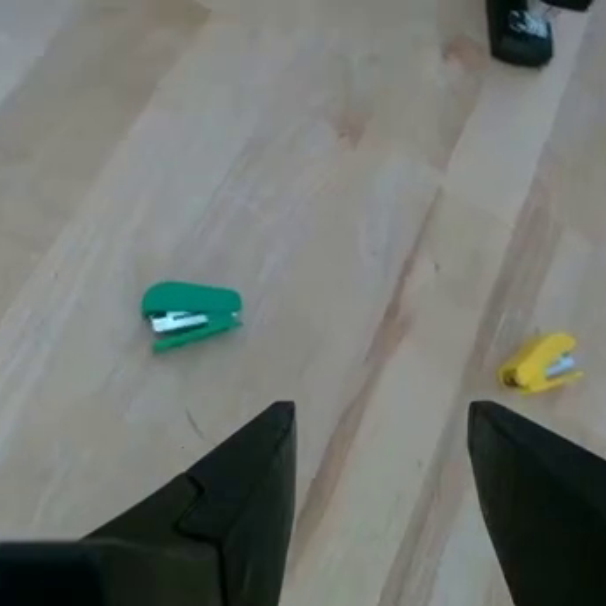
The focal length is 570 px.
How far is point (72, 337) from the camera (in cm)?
22.3
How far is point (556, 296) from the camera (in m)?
0.297
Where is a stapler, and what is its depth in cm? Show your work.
Location: (190, 312)
Opposite edges: (149, 321), (236, 293)
Size in pixels = sqrt((236 - 149)**2 + (321 - 293)**2) = 91 px
True size ~ 3.5 cm
Depth = focal length * true size / size in pixels = 570 * 3.5 / 91 = 21.9 cm
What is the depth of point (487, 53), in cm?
31.9
